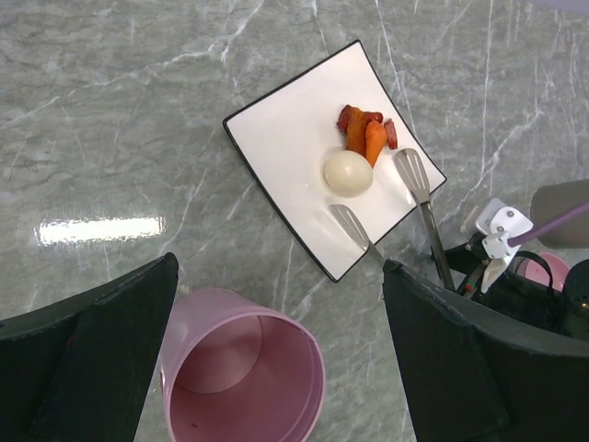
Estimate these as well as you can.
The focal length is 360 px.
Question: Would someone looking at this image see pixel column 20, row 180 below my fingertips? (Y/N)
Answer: N.

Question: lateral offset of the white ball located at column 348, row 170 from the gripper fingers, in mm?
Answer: For the white ball located at column 348, row 170: 64 millimetres to the right.

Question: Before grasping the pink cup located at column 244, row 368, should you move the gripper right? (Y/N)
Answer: N

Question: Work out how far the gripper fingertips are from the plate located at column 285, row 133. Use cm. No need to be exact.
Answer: The fingertips are 28 centimetres from the plate located at column 285, row 133.

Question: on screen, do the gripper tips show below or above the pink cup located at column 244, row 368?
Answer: In the photo, the gripper tips are above the pink cup located at column 244, row 368.

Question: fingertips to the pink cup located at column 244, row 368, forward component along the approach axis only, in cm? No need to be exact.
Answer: 4 centimetres.

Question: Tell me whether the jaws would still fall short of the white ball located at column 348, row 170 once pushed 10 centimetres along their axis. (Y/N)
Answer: Y

